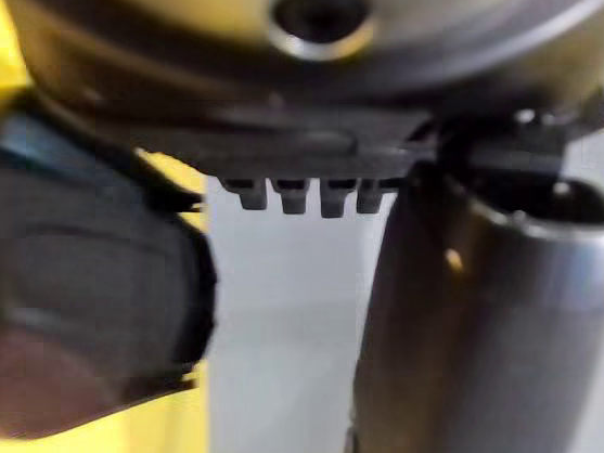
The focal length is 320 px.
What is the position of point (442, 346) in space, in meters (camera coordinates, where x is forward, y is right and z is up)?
(0.047, 0.021, -0.018)

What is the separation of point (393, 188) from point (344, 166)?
2.9 centimetres

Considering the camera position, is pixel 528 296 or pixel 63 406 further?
pixel 63 406

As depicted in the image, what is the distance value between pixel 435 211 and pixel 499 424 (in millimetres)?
33

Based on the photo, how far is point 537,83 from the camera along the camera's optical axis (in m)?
0.046

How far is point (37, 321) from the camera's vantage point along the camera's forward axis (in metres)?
0.145

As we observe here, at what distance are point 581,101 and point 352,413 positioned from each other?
7.4cm

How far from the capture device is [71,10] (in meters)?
0.043

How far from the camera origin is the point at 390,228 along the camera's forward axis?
0.063m

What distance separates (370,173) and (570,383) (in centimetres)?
5.0

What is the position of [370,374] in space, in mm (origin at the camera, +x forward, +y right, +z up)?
(62, 13, -29)

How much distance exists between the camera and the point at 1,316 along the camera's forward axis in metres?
0.134

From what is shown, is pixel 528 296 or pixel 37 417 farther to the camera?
pixel 37 417

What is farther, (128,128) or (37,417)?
(37,417)

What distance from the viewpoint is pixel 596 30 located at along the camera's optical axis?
0.141 feet

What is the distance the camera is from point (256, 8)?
42 mm

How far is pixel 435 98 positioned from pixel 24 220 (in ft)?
0.557

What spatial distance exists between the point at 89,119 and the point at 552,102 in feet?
0.242

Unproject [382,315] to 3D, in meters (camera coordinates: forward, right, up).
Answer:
(0.060, 0.015, -0.017)

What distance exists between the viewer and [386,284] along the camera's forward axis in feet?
0.199

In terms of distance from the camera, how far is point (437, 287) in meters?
0.048
